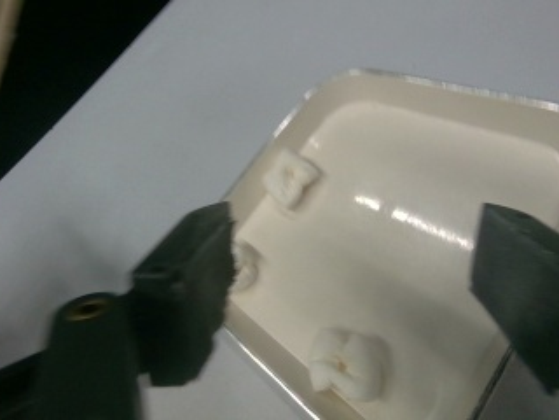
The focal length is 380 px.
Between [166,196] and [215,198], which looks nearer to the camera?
[215,198]

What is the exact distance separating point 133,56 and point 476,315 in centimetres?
42.0

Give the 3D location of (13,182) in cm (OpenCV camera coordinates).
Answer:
(-26.2, -2.7, 40.0)

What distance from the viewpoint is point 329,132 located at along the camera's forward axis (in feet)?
0.72

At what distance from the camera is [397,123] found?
7.80 inches

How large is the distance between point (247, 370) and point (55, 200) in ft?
0.84

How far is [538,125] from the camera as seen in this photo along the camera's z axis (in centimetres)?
14.9

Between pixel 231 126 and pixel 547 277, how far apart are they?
0.766ft

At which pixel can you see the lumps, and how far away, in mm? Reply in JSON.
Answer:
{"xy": [348, 363], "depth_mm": 136}

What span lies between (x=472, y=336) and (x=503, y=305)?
0.06 meters

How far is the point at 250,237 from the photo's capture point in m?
0.21

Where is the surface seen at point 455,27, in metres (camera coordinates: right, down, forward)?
(0.105, -0.109, 0.216)

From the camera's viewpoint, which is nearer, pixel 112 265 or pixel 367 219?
pixel 367 219

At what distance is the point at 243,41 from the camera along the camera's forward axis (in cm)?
32.6

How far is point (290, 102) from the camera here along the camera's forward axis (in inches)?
10.01

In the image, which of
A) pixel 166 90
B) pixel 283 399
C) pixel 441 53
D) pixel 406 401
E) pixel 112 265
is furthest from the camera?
pixel 166 90

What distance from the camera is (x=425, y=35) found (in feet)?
0.73

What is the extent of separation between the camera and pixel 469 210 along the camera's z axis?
0.15 m
